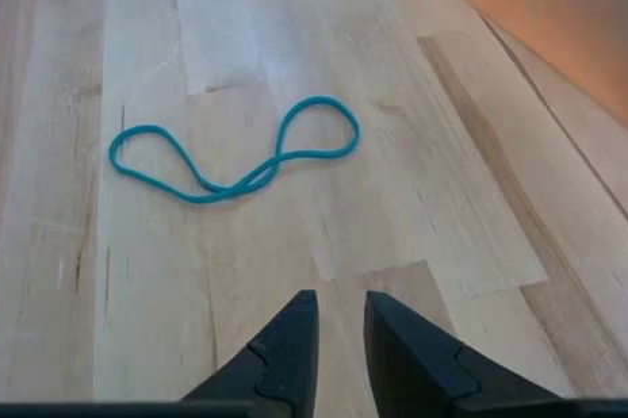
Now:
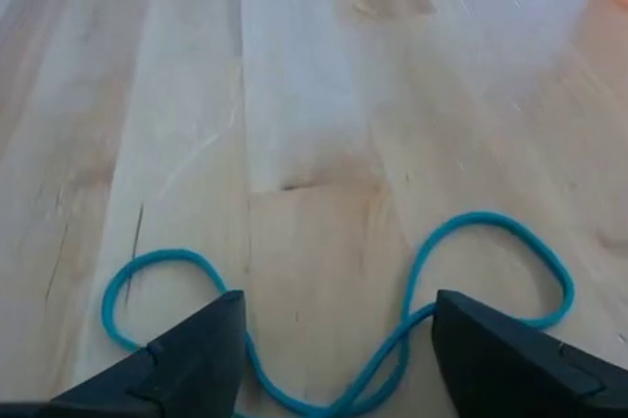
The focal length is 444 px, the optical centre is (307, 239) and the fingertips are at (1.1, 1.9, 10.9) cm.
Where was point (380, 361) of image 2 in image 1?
[260, 168]
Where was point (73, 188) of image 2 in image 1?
[78, 99]
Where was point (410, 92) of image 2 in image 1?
[285, 32]
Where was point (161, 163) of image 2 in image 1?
[131, 80]
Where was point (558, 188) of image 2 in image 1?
[363, 82]
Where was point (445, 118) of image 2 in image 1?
[305, 47]
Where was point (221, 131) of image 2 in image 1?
[168, 60]
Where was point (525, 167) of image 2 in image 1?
[347, 72]
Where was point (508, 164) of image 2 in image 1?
[338, 71]
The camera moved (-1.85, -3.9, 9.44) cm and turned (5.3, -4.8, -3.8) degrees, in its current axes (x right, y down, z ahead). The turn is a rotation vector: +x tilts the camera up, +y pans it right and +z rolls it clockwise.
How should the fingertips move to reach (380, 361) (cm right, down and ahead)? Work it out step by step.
Same point in image 1: (260, 168)
Lens distortion: small
Without the rotation = (260, 168) rotated by (-5.3, 4.8, 3.8) degrees = (301, 208)
Parallax in y = 208 − 361 = -153 px
Pixels from centre = 208 − 239 = -31 px
Depth = (focal length × move down − pixels from centre × move ahead) ÷ parallax = (444 × (-3.9) − (-31) × 9.44) ÷ (-153) = (-1731.6 − (-292.64)) ÷ (-153) = -1438.96 ÷ (-153) = 9.4 cm
Right of the camera = (x − centre x) × depth ÷ focal length = (380 − 307) × 9.4 ÷ 444 = 1.5 cm
Down from the camera = (y − centre y) × depth ÷ focal length = (361 − 239) × 9.4 ÷ 444 = 2.6 cm
From the fingertips = (right, down, depth) − fingertips = (1.5, 2.6, 9.4) − (1.1, 1.9, 10.9) = (0.4, 0.7, -1.5) cm
Would closing now pinch that exact spot? yes
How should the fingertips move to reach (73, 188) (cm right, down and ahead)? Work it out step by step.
Same point in image 1: (78, 99)
Lens distortion: small
Without the rotation = (78, 99) rotated by (-5.3, 4.8, 3.8) degrees = (136, 135)
Parallax in x = 136 − 73 = 63 px
Pixels from centre = 136 − 307 = -171 px
Depth = (focal length × move right − pixels from centre × move ahead) ÷ parallax = (444 × (-1.85) − (-171) × 9.44) ÷ 63 = (-821.4 − (-1614.24)) ÷ 63 = 792.84 ÷ 63 = 12.6 cm
Right of the camera = (x − centre x) × depth ÷ focal length = (73 − 307) × 12.6 ÷ 444 = -6.6 cm
Down from the camera = (y − centre y) × depth ÷ focal length = (188 − 239) × 12.6 ÷ 444 = -1.4 cm
From the fingertips = (right, down, depth) − fingertips = (-6.6, -1.4, 12.6) − (1.1, 1.9, 10.9) = (-7.7, -3.3, 1.7) cm
Would closing now pinch that exact spot? no
